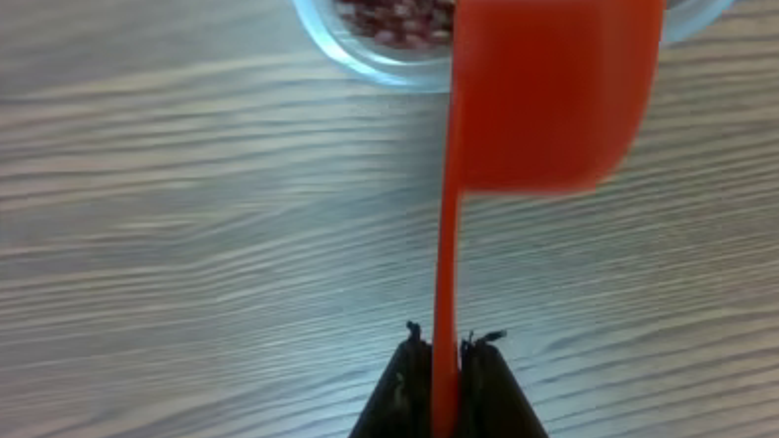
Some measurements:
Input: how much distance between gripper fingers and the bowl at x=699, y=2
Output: I estimate 16.8 centimeters.
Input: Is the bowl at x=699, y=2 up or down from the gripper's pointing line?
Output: Move up.
